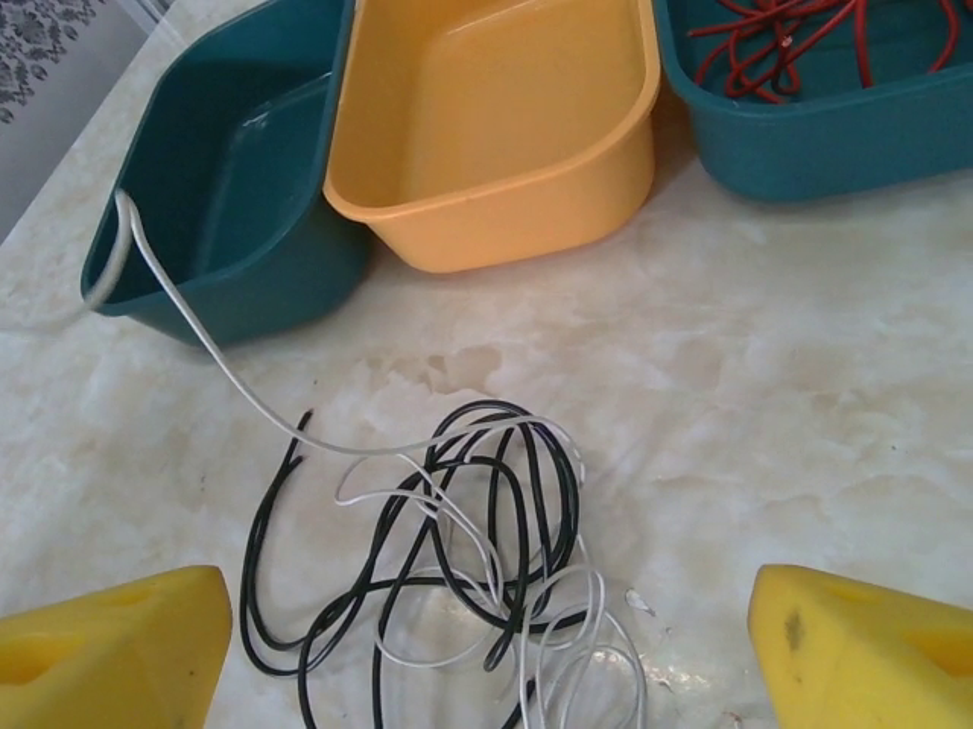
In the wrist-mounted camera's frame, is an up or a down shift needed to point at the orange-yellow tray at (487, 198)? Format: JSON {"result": "up"}
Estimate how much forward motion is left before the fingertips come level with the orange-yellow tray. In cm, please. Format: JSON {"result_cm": 18.4}
